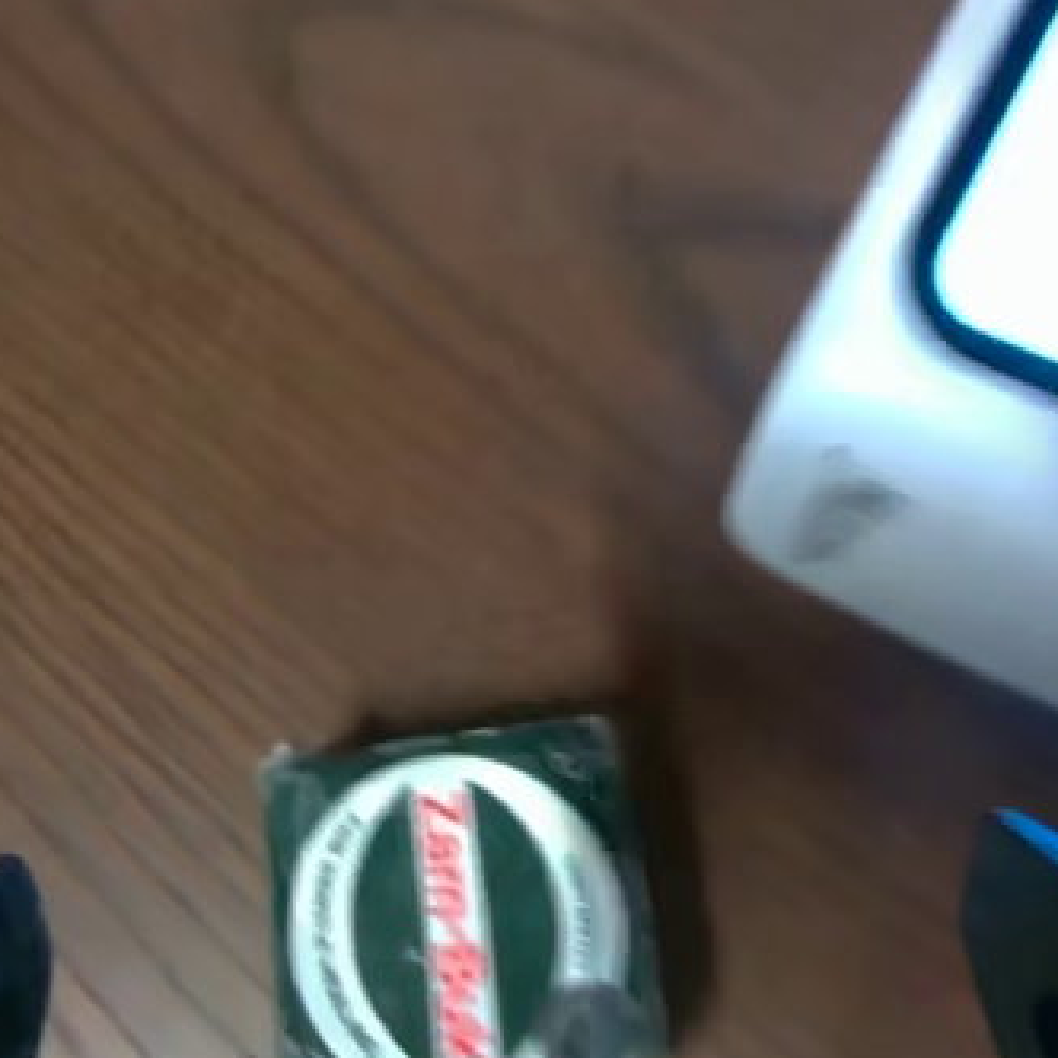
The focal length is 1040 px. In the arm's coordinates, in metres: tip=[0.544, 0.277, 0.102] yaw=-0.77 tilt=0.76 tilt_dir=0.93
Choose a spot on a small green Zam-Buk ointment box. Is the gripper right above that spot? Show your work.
Small green Zam-Buk ointment box: pixel (470, 1005)
Where the gripper would land: (535, 920)
Error right in the image ≈ -0.011 m
Error up in the image ≈ -0.013 m
Image right, in the arm's axes = (cos(yaw), sin(yaw)) = (cos(-0.77), sin(-0.77)) = (0.718, -0.696)
Image up, in the arm's axes = (-sin(yaw), cos(yaw)) = (0.696, 0.718)
Move = error right × image right + error up × image up = -0.011 × (0.718, -0.696) + (-0.013) × (0.696, 0.718) = (-0.017, -0.002) m
Target = tip + move = (0.544, 0.277) + (-0.017, -0.002) = (0.527, 0.275) m
Distance to move = √((-0.017)² + (-0.002)²) = 0.017 m
Lined up (within 0.02 m)? 0.017 < 0.02, so yes
